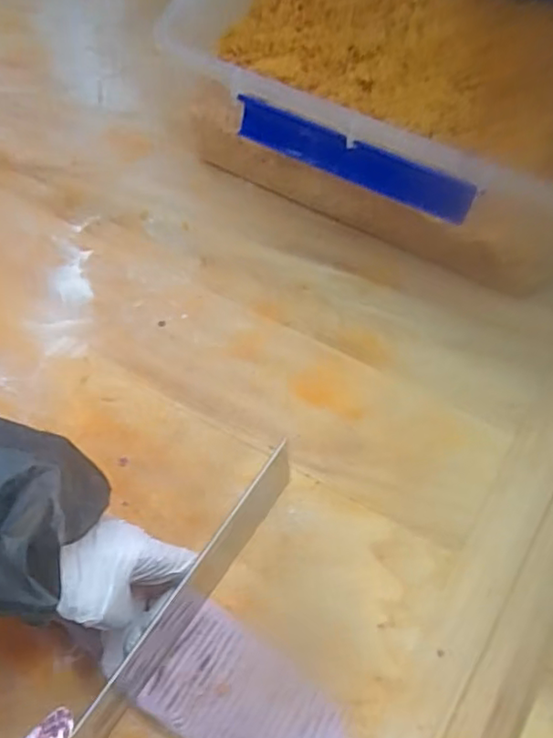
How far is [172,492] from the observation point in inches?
17.41

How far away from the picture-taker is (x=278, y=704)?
1.163 feet

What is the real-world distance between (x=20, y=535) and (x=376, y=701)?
0.25 metres

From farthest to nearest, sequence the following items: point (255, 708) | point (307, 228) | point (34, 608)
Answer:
1. point (307, 228)
2. point (255, 708)
3. point (34, 608)

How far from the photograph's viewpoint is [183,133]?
58.4 centimetres

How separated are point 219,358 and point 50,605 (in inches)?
9.74

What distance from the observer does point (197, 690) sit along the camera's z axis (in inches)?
14.03

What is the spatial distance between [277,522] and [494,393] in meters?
0.19

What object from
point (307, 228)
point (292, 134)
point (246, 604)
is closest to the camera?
point (246, 604)

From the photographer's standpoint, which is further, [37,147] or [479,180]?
[37,147]

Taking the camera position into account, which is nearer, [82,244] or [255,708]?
[255,708]

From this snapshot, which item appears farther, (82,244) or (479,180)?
(82,244)

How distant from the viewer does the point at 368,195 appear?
0.50 meters

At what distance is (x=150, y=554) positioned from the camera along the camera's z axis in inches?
13.23

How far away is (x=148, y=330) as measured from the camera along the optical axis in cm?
50.4

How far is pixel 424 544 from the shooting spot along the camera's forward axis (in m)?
0.42

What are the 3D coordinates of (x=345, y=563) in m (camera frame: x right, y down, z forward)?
(0.049, 0.139, 0.419)

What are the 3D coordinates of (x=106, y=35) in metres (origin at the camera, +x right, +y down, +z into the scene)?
(-0.170, -0.325, 0.642)

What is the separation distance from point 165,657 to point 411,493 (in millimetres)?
208

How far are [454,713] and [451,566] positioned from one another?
0.10 metres

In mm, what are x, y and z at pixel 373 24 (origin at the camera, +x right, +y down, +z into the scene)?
(75, -266, 524)

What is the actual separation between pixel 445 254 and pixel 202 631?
0.34 m

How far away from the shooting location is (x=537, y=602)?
1.345 ft
